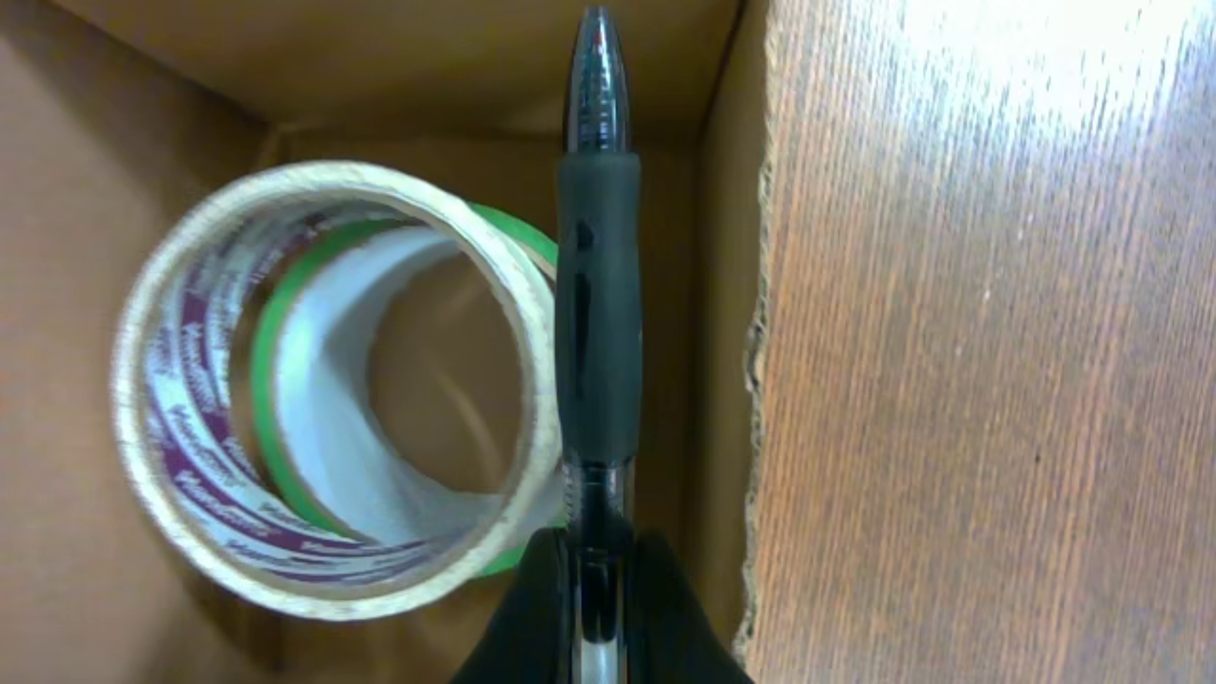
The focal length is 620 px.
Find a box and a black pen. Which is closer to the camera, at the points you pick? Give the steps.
Box: at (171, 94), depth ~ 14.7 cm
Black pen: at (597, 322), depth ~ 7.7 cm
Depths: 7.7 < 14.7
Closer: black pen
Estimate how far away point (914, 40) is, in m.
0.182
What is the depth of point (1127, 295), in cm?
18.2
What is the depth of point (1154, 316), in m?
0.182
